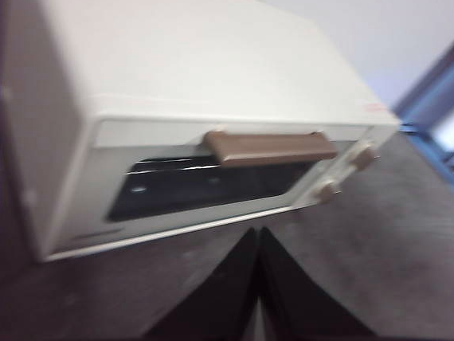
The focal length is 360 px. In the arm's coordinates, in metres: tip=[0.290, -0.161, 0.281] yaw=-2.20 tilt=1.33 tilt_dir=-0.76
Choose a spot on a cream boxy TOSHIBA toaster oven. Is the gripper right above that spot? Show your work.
Cream boxy TOSHIBA toaster oven: pixel (174, 105)
Going straight down, the gripper lands: below the image
Offset right in the image ≈ -0.040 m
Offset up in the image ≈ 0.125 m
Image right, in the arm's axes = (cos(yaw), sin(yaw)) = (cos(-2.20), sin(-2.20)) = (-0.589, -0.808)
Image up, in the arm's axes = (-sin(yaw), cos(yaw)) = (0.808, -0.589)
Move = offset right × image right + offset up × image up = -0.040 × (-0.589, -0.808) + 0.125 × (0.808, -0.589) = (0.125, -0.041) m
New position = tip + move = (0.290, -0.161) + (0.125, -0.041) = (0.415, -0.202) m
Length of the move = √(0.125² + (-0.041)²) = 0.132 m
Lined up (within 0.02 m)? 0.132 ≥ 0.02, so no
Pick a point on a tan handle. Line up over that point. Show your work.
Tan handle: pixel (234, 150)
Going straight down, the gripper lands: below the image
Offset right in the image ≈ 0.010 m
Offset up in the image ≈ 0.127 m
Image right, in the arm's axes = (cos(yaw), sin(yaw)) = (cos(-2.20), sin(-2.20)) = (-0.589, -0.808)
Image up, in the arm's axes = (-sin(yaw), cos(yaw)) = (0.808, -0.589)
Move = offset right × image right + offset up × image up = 0.010 × (-0.589, -0.808) + 0.127 × (0.808, -0.589) = (0.097, -0.083) m
New position = tip + move = (0.290, -0.161) + (0.097, -0.083) = (0.387, -0.244) m
Length of the move = √(0.097² + (-0.083)²) = 0.128 m
Already lined up (within 0.02 m)? 0.128 ≥ 0.02, so no
